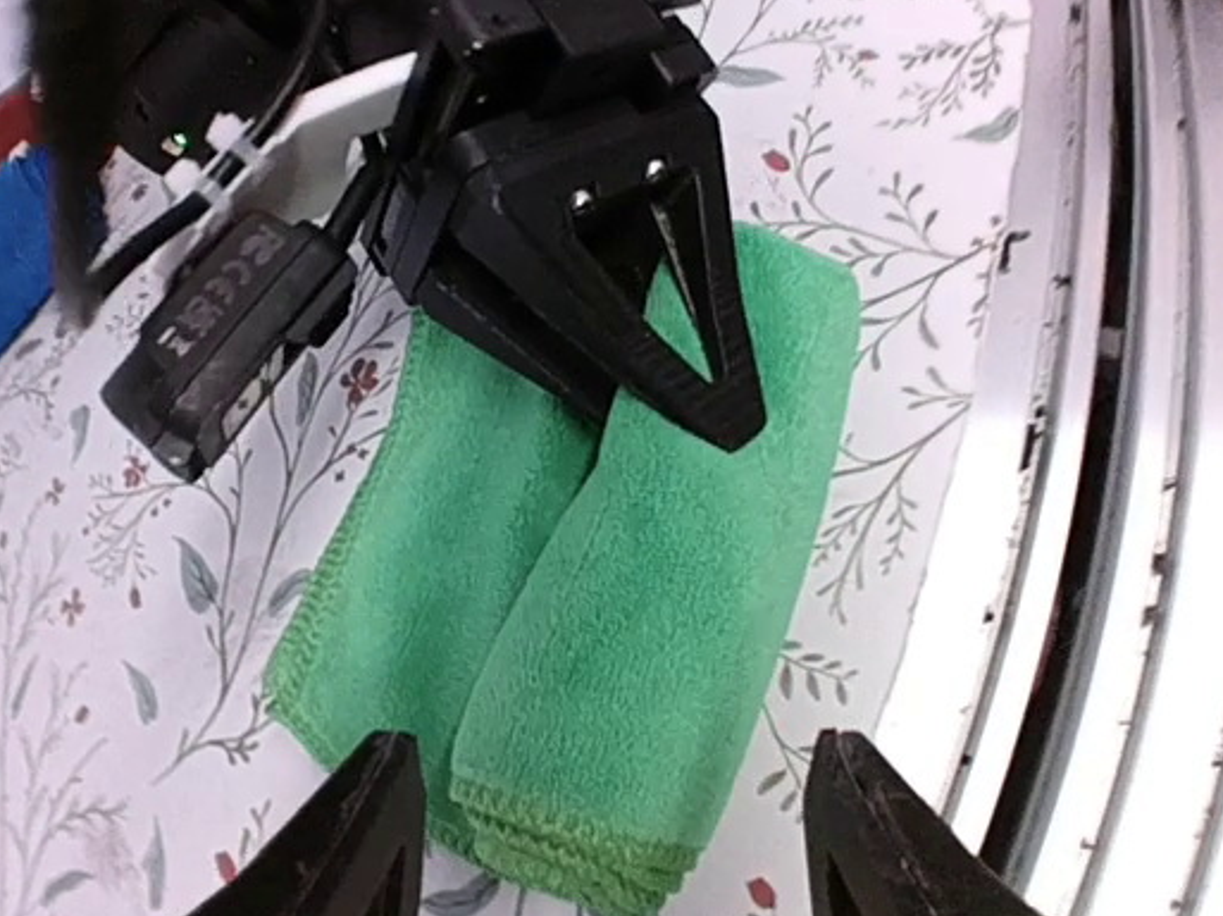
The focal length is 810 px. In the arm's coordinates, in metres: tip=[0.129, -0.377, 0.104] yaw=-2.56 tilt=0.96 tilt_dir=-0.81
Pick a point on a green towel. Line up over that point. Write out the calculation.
Green towel: at (601, 716)
Spot straight below the gripper: (692, 767)
Gap right in the image ≈ -0.016 m
Gap up in the image ≈ 0.010 m
Image right, in the arm's axes = (cos(yaw), sin(yaw)) = (cos(-2.56), sin(-2.56)) = (-0.836, -0.549)
Image up, in the arm's axes = (-sin(yaw), cos(yaw)) = (0.549, -0.836)
Move = gap right * image right + gap up * image up = -0.016 * (-0.836, -0.549) + 0.010 * (0.549, -0.836) = (0.019, 0.000) m
New position = tip + move = (0.129, -0.377) + (0.019, 0.000) = (0.148, -0.377) m
Distance to move = sqrt(0.019^2 + 0.000^2) = 0.019 m
Already lined up (within 0.02 m)? 0.019 < 0.02, so yes
